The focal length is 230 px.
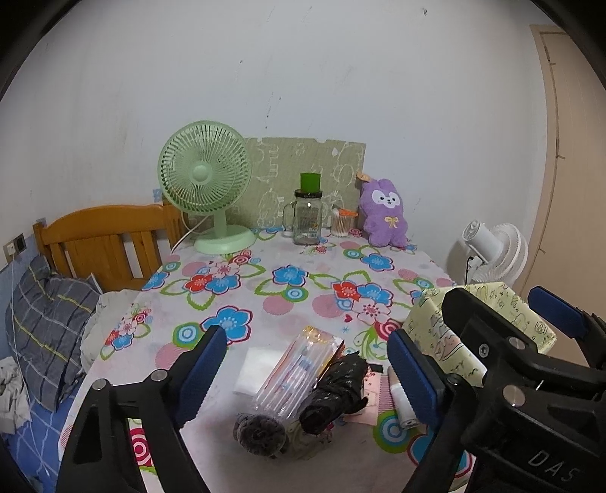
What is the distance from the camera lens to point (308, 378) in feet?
0.683

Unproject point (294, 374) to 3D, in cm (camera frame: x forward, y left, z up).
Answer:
(21.0, 1.1, -10.7)

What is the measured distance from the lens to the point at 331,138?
0.623 meters

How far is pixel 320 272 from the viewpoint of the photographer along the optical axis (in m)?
0.500

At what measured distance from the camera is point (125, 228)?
63.0 centimetres

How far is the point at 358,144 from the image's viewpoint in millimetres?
637

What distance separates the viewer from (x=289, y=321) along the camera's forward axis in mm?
363

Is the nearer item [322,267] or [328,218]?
[322,267]

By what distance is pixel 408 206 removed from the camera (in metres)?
0.744

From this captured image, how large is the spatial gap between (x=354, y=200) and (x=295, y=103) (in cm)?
36.0

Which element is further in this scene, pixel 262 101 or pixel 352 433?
pixel 262 101

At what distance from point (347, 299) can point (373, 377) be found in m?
0.178

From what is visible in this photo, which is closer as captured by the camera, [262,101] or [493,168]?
[262,101]

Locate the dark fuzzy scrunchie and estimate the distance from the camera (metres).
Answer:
(260, 432), 0.155 metres

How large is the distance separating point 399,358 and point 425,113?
32.30 inches

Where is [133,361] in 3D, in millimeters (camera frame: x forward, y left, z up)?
(252, 254, -141)

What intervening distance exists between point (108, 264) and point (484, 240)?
1.417 meters

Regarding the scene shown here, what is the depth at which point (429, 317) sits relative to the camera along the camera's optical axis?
0.244 meters
